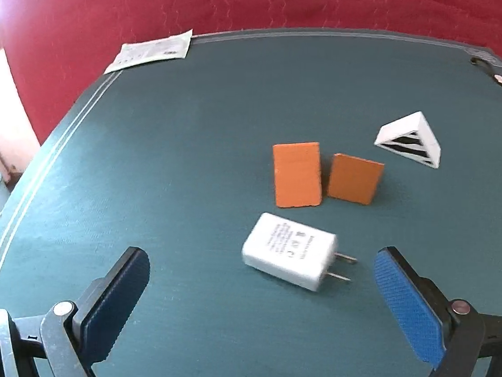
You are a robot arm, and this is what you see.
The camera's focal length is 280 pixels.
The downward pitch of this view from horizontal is 49°.
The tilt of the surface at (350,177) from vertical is 0°.
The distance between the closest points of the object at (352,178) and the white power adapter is 0.039 m.
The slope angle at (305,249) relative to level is 3°.
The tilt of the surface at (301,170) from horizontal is 47°.
